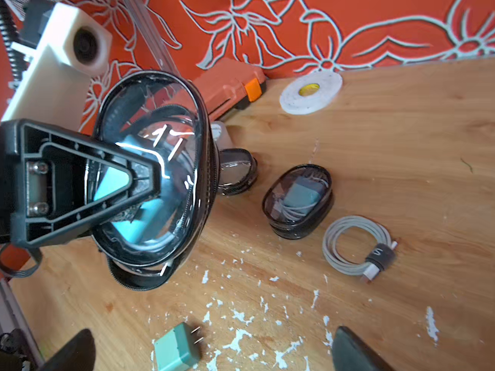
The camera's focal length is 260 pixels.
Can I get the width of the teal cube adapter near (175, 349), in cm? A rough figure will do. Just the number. 5
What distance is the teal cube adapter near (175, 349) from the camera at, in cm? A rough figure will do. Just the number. 30
